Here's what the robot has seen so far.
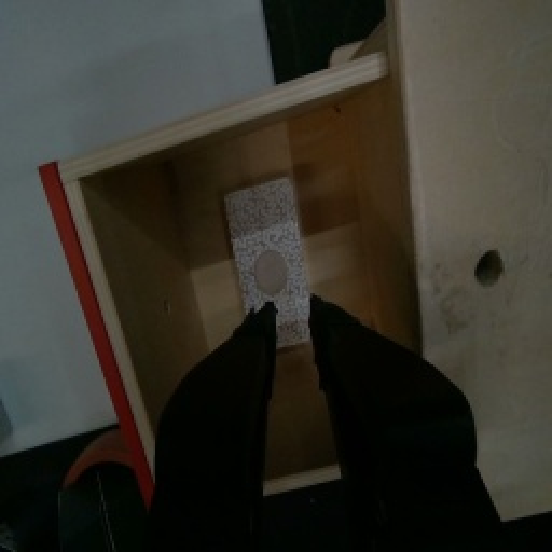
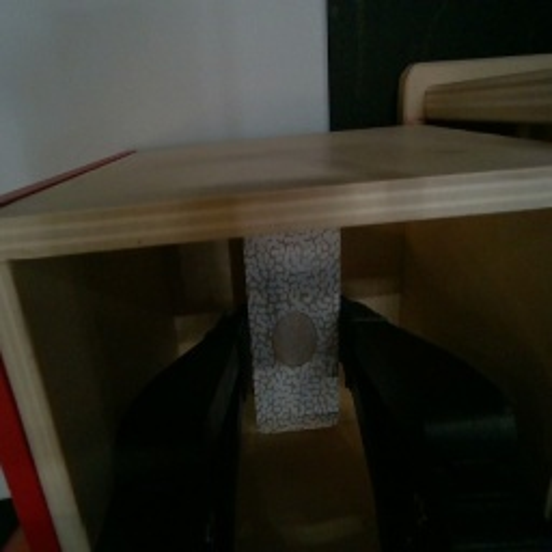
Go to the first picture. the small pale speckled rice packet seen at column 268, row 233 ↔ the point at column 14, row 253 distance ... 6.2 inches
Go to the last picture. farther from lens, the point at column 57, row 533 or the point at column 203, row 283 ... the point at column 203, row 283
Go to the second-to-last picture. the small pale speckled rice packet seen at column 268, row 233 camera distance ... 7.0 inches
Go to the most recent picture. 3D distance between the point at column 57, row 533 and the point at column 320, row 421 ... 3.4 inches
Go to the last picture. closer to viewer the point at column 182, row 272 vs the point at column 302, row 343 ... the point at column 302, row 343
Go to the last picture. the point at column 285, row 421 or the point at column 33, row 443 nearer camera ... the point at column 33, row 443
